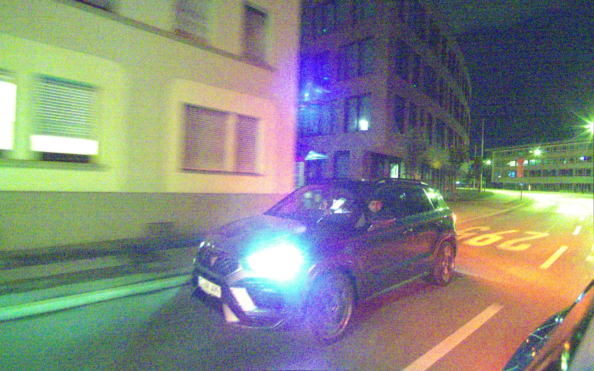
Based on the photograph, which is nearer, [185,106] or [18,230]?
[18,230]

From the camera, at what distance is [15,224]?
18.3 ft

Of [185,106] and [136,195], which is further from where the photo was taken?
[185,106]

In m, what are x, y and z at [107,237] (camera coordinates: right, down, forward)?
(-3.95, 1.14, 6.53)

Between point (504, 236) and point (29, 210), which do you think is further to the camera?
point (504, 236)

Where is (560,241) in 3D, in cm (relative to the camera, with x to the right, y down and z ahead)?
(718, 153, 823)

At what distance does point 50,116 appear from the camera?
20.0ft

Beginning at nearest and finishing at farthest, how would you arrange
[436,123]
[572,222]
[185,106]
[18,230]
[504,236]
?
[18,230], [185,106], [504,236], [572,222], [436,123]

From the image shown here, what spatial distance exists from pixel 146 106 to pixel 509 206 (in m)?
20.3

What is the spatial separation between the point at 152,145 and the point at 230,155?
2102 millimetres

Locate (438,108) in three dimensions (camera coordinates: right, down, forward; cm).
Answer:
(1444, -700, 3045)

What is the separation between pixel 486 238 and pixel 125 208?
938 centimetres

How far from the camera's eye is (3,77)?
18.6ft

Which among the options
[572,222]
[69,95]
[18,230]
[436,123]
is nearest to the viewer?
[18,230]

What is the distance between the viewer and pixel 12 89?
558cm

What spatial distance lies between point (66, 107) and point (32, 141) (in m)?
0.91

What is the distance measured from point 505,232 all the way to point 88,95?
11833mm

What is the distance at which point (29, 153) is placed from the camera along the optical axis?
576 cm

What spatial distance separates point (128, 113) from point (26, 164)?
2.06 meters

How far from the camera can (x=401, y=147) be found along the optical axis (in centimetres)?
2407

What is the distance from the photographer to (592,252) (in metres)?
6.85

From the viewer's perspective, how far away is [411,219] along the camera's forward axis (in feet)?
13.4

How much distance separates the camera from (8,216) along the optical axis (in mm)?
5523
